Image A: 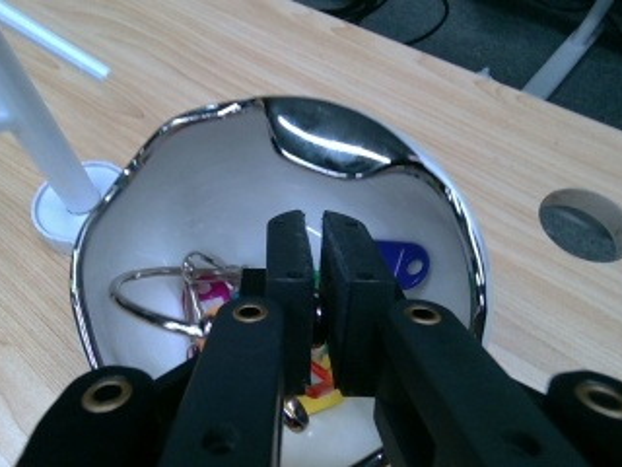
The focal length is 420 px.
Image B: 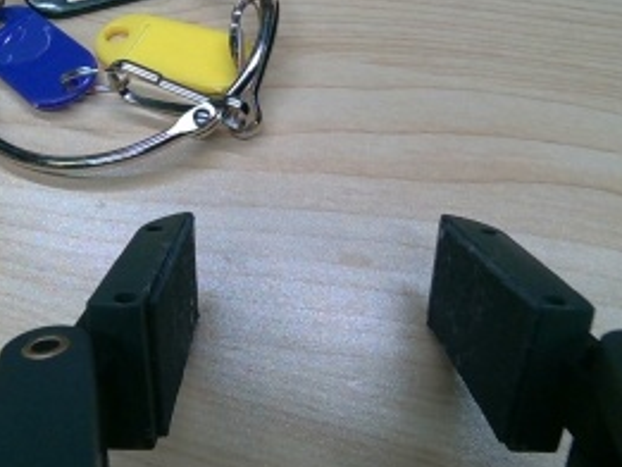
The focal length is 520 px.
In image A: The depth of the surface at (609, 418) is 5.8 centimetres.
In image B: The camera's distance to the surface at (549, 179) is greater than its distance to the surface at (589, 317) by 6.5 centimetres.
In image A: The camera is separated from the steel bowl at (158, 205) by 16.1 centimetres.
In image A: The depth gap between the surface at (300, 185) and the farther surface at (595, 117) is 104.2 centimetres.
